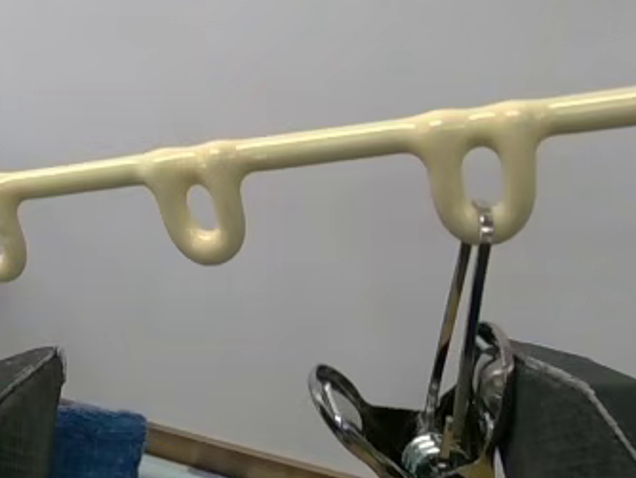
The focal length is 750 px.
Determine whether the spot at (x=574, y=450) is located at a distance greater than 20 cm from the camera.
no
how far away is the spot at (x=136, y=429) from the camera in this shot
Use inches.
5.5 in
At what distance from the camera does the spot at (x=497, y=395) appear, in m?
0.108 m
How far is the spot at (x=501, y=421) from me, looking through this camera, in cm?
10.1 cm
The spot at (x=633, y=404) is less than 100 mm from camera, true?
yes
